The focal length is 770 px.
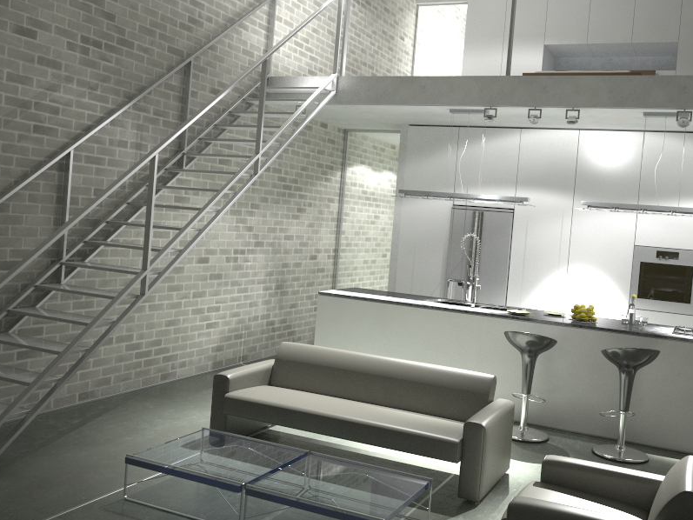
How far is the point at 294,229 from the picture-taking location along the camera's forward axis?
382 inches

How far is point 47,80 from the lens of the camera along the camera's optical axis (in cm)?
598

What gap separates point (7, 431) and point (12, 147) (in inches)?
82.6

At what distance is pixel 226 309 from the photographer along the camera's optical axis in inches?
336

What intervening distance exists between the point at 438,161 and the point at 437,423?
4.78 m

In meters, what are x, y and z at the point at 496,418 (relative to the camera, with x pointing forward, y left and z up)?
(5.15, -1.00, -1.06)

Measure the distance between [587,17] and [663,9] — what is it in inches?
39.6

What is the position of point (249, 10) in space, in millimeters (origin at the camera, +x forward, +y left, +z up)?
(8305, 1047, 2704)

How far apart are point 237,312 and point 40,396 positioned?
2.80m

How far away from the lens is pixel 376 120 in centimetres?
951

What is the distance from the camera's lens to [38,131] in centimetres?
596

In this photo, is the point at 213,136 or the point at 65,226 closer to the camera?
the point at 65,226

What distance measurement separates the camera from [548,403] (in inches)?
277

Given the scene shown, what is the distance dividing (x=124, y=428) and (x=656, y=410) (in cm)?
443

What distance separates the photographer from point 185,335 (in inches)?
311

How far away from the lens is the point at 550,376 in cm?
703

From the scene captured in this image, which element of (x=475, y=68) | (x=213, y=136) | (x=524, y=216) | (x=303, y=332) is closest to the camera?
(x=213, y=136)

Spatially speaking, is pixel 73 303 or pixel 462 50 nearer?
pixel 73 303

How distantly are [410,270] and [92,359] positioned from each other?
4221 millimetres

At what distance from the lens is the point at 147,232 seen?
5861mm

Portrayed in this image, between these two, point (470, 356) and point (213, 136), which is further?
point (213, 136)

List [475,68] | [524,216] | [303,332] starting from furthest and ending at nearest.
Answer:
[475,68] → [303,332] → [524,216]

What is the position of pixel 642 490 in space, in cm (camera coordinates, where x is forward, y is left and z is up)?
(404, -155, -121)
